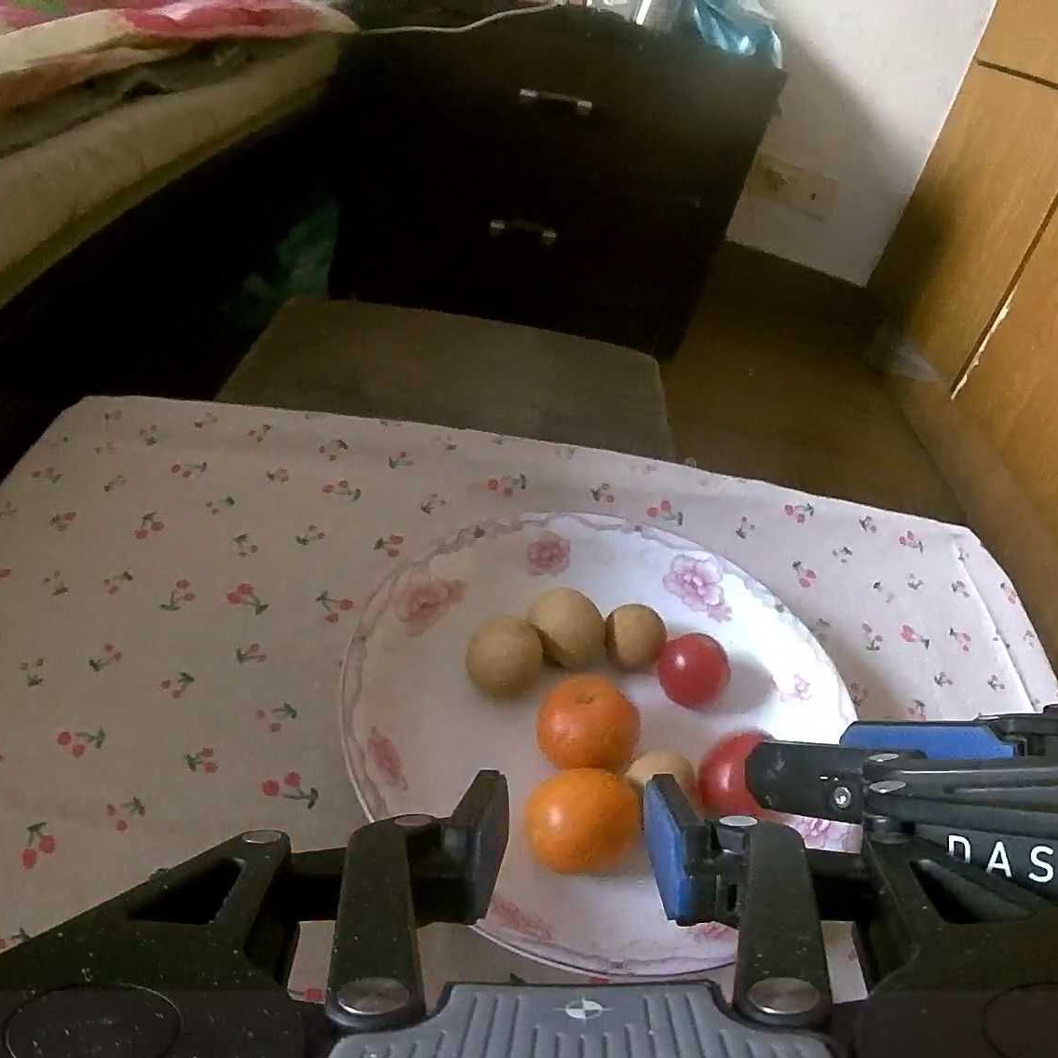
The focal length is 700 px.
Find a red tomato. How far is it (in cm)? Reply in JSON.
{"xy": [724, 773], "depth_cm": 22.1}
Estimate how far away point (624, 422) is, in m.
0.41
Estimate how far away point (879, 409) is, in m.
1.14
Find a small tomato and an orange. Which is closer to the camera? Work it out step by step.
Small tomato: at (693, 669), depth: about 25.2 cm
Orange: at (581, 820), depth: about 19.7 cm
Compare the depths: 19.7 < 25.2
Closer: orange
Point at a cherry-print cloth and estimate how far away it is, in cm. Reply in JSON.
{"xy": [118, 597], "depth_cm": 23.6}
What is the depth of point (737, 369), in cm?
106.7
